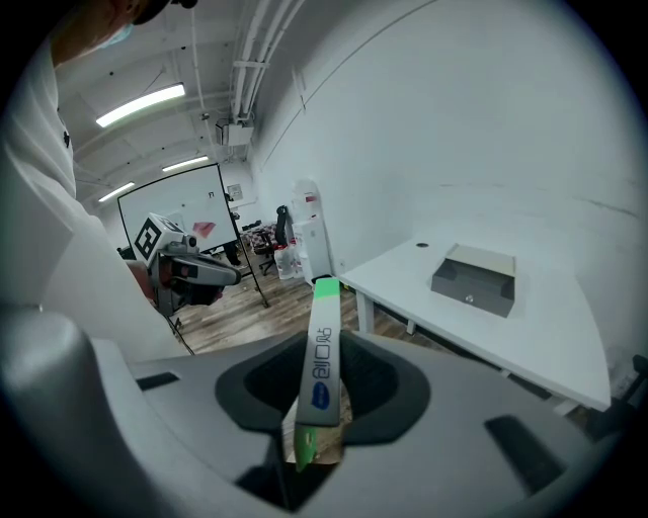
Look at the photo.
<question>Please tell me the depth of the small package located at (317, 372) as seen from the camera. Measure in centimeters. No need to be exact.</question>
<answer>8</answer>
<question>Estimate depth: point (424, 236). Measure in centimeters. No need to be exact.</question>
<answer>82</answer>
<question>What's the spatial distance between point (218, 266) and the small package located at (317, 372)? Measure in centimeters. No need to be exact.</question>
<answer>22</answer>
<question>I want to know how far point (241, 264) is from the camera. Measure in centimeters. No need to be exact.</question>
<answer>311</answer>
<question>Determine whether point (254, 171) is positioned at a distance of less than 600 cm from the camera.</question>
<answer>yes</answer>
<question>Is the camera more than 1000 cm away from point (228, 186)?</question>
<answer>no</answer>
